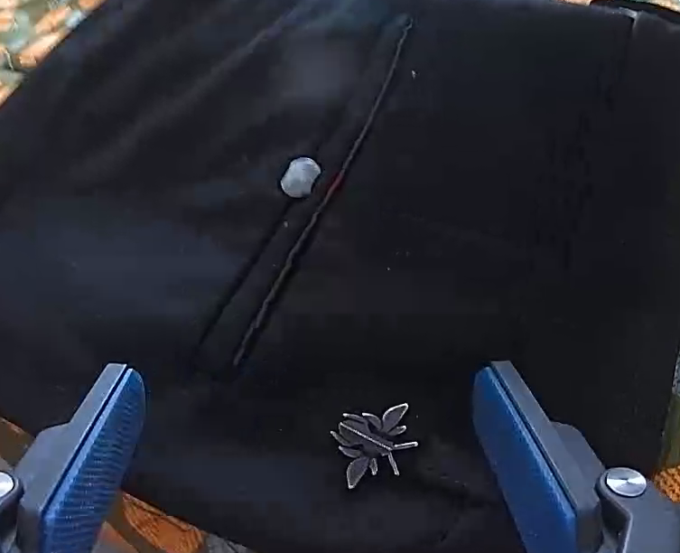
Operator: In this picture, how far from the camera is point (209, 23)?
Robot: 21.2 cm
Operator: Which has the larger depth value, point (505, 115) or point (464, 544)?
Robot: point (505, 115)
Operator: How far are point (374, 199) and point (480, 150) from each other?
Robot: 3.2 cm
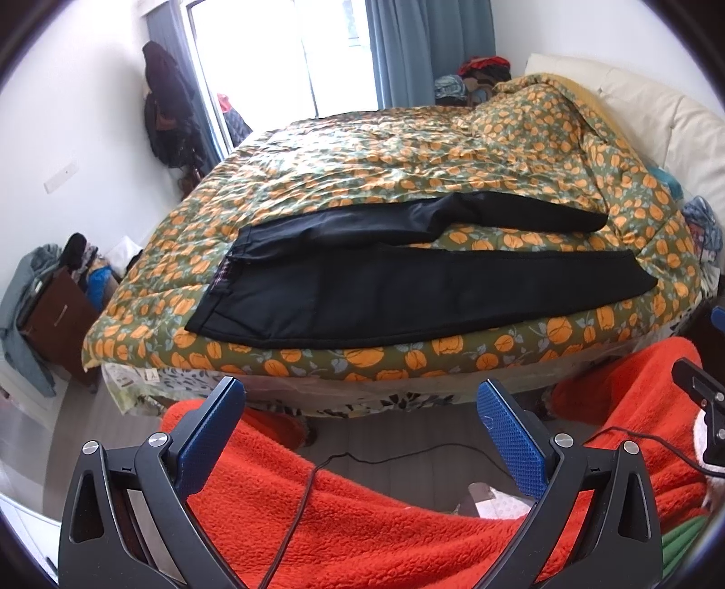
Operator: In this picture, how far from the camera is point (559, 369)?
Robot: 43.1 cm
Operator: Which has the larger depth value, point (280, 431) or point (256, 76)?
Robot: point (256, 76)
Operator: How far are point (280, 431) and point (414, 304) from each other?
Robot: 37.9 cm
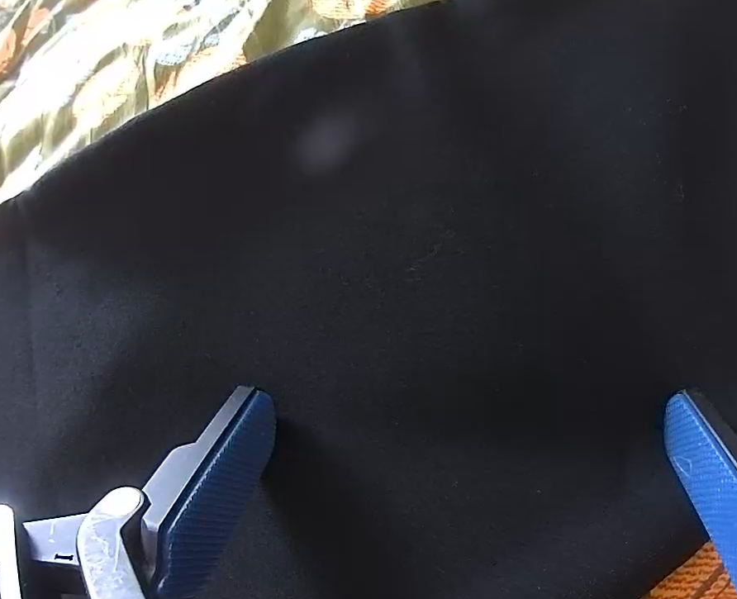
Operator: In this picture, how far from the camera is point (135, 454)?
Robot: 11.9 cm
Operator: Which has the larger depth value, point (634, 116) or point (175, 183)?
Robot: point (175, 183)
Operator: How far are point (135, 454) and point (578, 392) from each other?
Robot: 10.9 cm
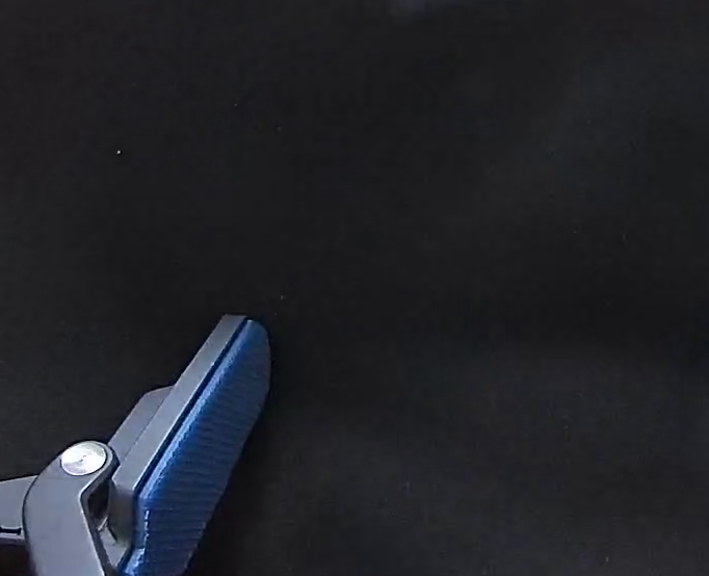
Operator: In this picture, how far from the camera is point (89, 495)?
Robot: 7.8 cm
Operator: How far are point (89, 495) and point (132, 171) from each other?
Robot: 6.2 cm
